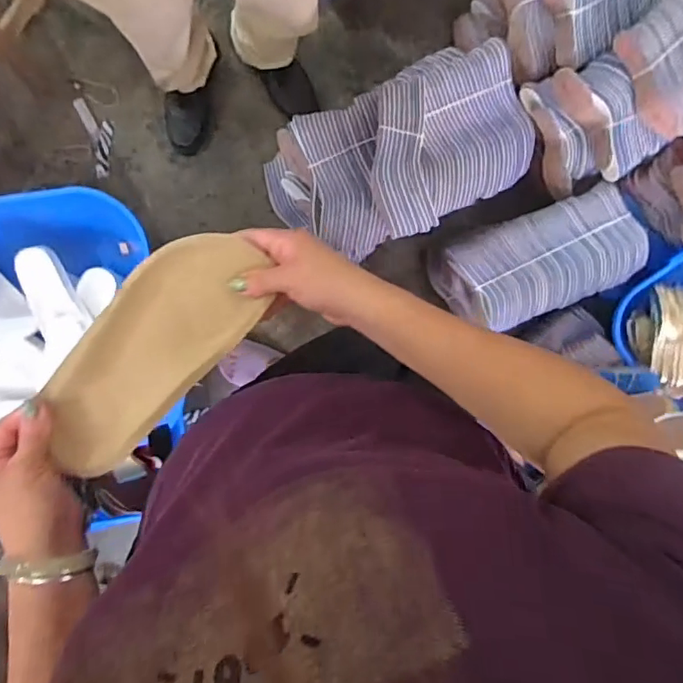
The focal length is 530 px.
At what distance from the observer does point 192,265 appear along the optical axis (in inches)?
17.92

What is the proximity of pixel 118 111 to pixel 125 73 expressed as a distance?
0.088 metres

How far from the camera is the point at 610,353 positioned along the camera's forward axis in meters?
1.326

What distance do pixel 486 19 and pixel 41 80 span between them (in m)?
1.066

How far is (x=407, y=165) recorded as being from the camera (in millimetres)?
849

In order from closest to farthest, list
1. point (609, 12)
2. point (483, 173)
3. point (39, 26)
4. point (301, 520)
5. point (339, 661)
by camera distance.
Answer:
point (339, 661), point (301, 520), point (483, 173), point (609, 12), point (39, 26)

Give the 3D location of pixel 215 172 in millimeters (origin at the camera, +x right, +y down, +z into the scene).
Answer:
(-319, -428, 1348)

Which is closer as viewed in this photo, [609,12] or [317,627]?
[317,627]

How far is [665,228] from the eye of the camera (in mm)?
1331

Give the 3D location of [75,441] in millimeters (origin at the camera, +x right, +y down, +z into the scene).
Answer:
(-224, 84, 450)

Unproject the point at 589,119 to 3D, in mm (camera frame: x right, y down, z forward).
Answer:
(505, -453, 1082)

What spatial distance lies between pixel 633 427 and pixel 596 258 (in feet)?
2.909

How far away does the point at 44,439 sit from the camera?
17.33 inches

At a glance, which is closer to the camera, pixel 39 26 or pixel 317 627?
pixel 317 627

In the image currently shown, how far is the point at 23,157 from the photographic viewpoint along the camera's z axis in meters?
1.323

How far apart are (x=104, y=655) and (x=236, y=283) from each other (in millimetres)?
289

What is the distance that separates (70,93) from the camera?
1300mm

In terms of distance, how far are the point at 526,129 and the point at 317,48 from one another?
2.077ft

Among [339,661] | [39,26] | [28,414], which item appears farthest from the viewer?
[39,26]

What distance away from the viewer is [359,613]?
0.220 m

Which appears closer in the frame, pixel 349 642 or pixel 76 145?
pixel 349 642

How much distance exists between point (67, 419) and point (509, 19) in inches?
46.15

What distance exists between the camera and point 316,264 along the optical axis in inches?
17.92
